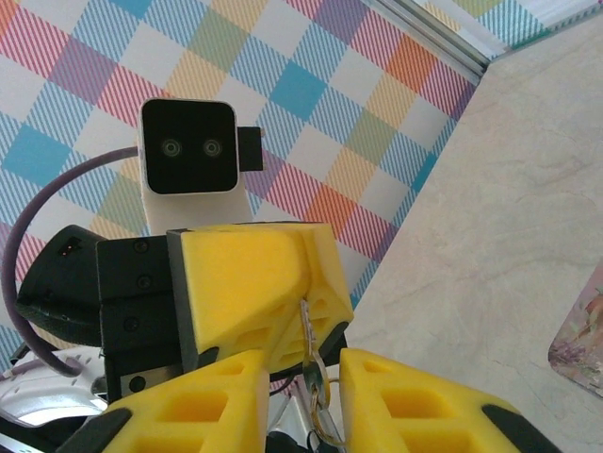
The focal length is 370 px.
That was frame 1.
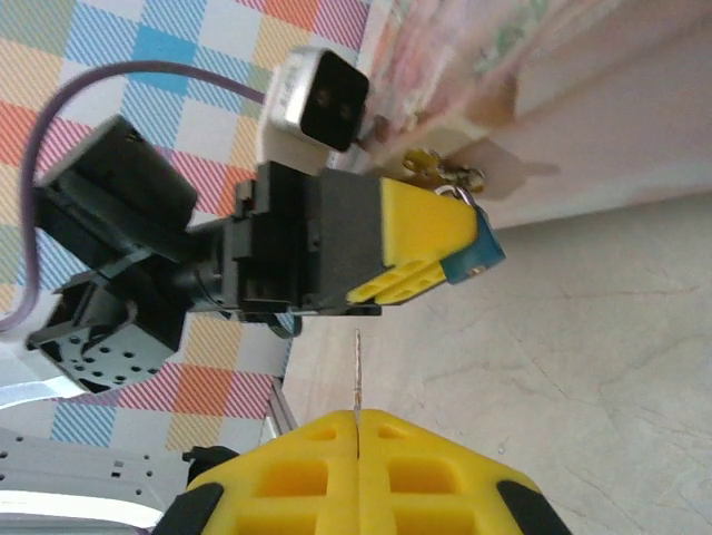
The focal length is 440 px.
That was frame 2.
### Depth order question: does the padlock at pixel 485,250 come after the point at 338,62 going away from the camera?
No

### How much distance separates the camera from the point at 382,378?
Approximately 39.8 cm

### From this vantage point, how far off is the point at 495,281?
Approximately 28.0 cm

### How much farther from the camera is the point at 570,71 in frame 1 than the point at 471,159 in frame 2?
32.6 cm

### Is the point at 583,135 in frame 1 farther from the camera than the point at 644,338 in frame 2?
Yes

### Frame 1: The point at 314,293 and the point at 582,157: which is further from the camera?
The point at 582,157

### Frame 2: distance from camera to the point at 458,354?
Approximately 30.0 cm

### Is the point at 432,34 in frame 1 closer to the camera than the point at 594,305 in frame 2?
No

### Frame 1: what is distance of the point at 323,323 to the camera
Approximately 10.7 cm

